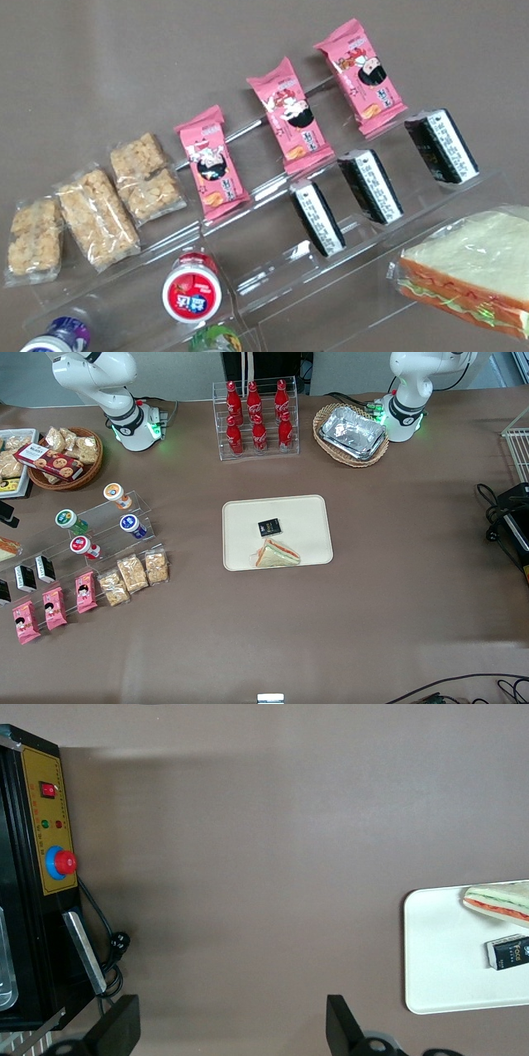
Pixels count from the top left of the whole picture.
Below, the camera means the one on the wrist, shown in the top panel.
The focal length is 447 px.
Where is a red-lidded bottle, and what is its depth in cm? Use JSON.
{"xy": [191, 288], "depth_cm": 41.6}
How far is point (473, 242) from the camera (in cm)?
38.4
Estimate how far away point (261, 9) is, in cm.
56.2
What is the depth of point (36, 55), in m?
0.573
